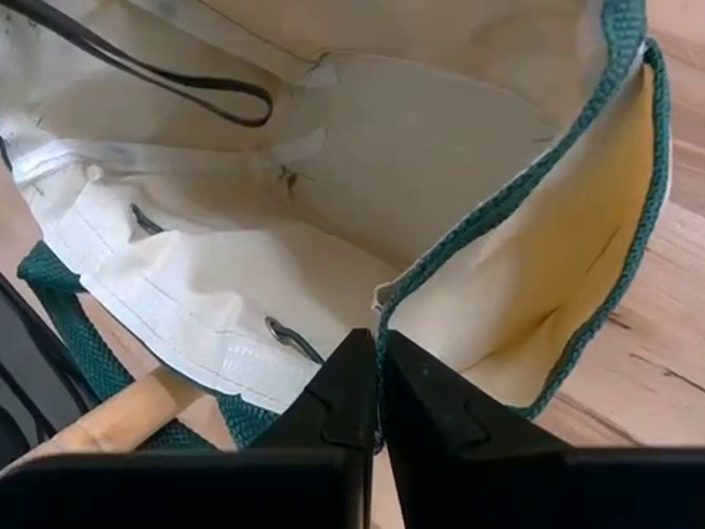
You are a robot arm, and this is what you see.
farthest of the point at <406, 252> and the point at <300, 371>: The point at <406, 252>.
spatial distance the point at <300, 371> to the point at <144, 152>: 13.1 centimeters.
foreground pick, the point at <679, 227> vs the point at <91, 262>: The point at <91, 262>.
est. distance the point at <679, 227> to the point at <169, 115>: 21.4 centimeters.
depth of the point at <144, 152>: 20.0 centimeters.
